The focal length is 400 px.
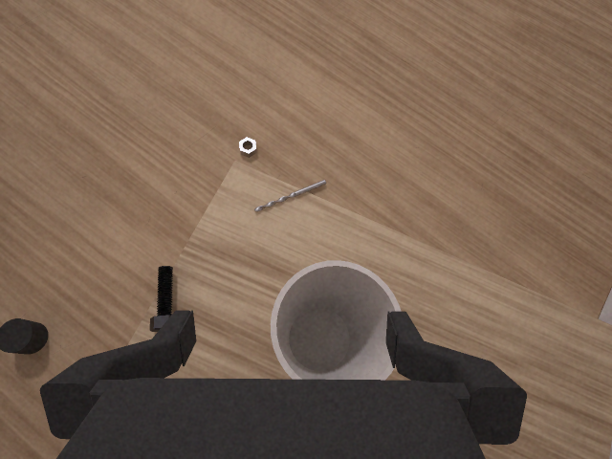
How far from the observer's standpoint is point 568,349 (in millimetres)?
288

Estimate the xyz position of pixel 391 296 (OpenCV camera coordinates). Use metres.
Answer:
(0.044, 0.035, 0.207)

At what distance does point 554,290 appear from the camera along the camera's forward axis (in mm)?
304

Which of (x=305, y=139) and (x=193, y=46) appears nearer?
(x=305, y=139)

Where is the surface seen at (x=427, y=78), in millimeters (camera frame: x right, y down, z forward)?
(110, -136, 362)

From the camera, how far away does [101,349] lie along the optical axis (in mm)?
261

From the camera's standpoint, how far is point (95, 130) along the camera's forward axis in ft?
1.03

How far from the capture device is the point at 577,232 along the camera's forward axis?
12.71 inches

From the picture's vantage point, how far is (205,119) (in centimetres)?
32.7

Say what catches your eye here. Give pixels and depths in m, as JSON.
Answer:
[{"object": "nut", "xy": [245, 143], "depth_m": 0.319}, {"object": "cap", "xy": [22, 337], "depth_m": 0.241}, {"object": "cup", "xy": [333, 323], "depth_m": 0.275}, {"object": "bolt", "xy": [163, 297], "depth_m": 0.263}]

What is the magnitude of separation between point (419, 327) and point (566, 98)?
0.865ft

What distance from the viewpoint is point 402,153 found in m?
0.33

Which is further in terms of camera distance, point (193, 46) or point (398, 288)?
point (193, 46)

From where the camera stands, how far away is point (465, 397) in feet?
0.34

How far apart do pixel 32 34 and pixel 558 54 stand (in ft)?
1.57

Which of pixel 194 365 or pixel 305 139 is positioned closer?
pixel 194 365

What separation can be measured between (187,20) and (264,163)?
6.26 inches

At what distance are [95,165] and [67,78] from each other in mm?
86
